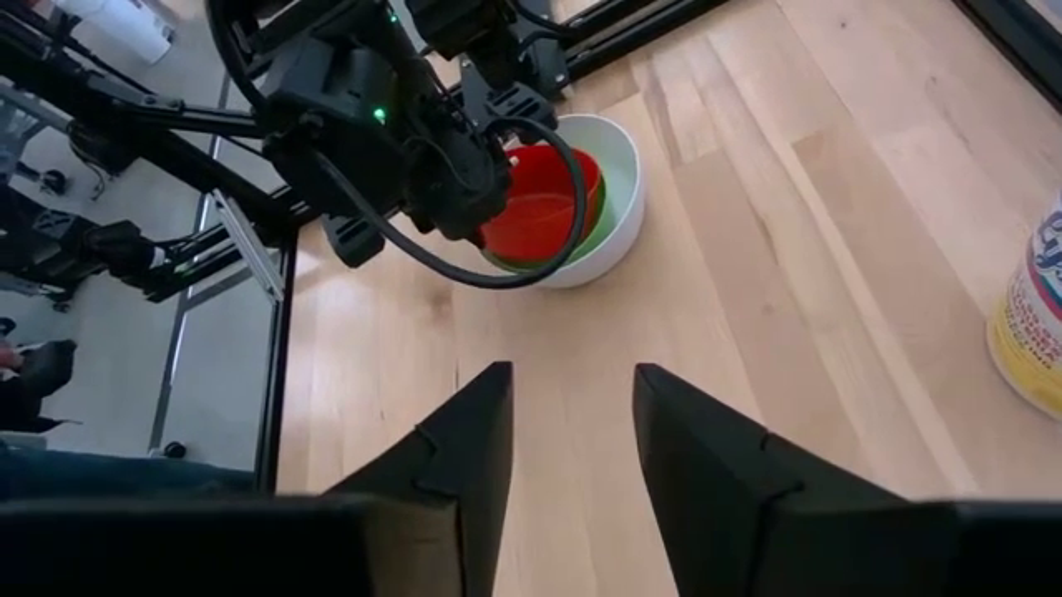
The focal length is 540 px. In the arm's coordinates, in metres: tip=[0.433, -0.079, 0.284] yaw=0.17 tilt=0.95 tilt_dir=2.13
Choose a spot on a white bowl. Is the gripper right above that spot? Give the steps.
White bowl: at (591, 133)
Where the gripper would land: (766, 522)
Gap right in the image ~ -0.078 m
Gap up in the image ~ 0.320 m
Image right, in the arm's axes = (cos(yaw), sin(yaw)) = (cos(0.17), sin(0.17)) = (0.986, 0.169)
Image up, in the arm's axes = (-sin(yaw), cos(yaw)) = (-0.169, 0.986)
Move = gap right * image right + gap up * image up = -0.078 * (0.986, 0.169) + 0.320 * (-0.169, 0.986) = (-0.131, 0.302) m
New position = tip + move = (0.433, -0.079) + (-0.131, 0.302) = (0.302, 0.223) m
Length of the move = sqrt((-0.131)**2 + 0.302**2) = 0.329 m
Lined up (within 0.02 m)? 0.329 >= 0.02, so no
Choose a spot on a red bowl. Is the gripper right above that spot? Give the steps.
Red bowl: at (525, 234)
Where the gripper would land: (766, 522)
Gap right in the image ~ -0.133 m
Gap up in the image ~ 0.217 m
Image right, in the arm's axes = (cos(yaw), sin(yaw)) = (cos(0.17), sin(0.17)) = (0.986, 0.169)
Image up, in the arm's axes = (-sin(yaw), cos(yaw)) = (-0.169, 0.986)
Move = gap right * image right + gap up * image up = -0.133 * (0.986, 0.169) + 0.217 * (-0.169, 0.986) = (-0.168, 0.191) m
New position = tip + move = (0.433, -0.079) + (-0.168, 0.191) = (0.265, 0.112) m
Length of the move = sqrt((-0.168)**2 + 0.191**2) = 0.254 m
Lined up (within 0.02 m)? 0.254 >= 0.02, so no
